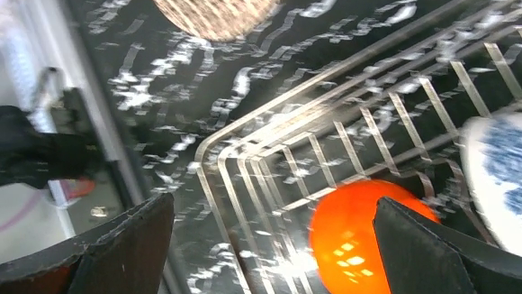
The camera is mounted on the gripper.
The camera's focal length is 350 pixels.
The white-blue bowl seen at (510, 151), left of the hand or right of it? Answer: right
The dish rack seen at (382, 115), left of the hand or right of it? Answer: right
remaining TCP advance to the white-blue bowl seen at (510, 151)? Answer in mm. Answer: 63 millimeters
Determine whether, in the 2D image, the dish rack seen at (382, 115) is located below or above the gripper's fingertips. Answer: above
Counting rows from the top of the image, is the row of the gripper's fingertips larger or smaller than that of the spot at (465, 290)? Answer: smaller
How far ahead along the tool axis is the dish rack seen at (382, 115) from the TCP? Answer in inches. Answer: 7.3 inches
